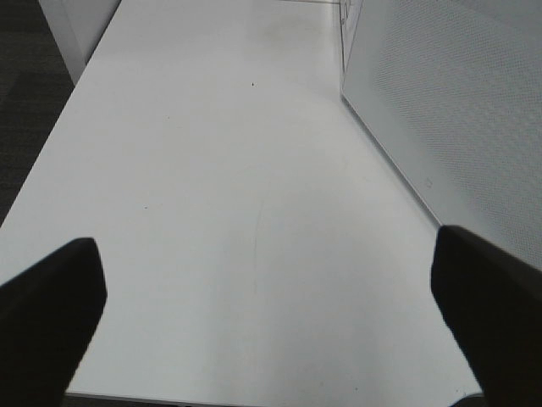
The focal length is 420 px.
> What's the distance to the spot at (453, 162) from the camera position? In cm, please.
37.3 cm
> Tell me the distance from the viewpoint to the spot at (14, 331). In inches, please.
3.2 in
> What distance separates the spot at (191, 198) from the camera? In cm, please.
44.0 cm
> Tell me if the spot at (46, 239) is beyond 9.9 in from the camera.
yes
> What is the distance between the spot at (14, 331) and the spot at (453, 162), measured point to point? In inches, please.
14.3 in
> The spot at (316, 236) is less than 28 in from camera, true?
yes
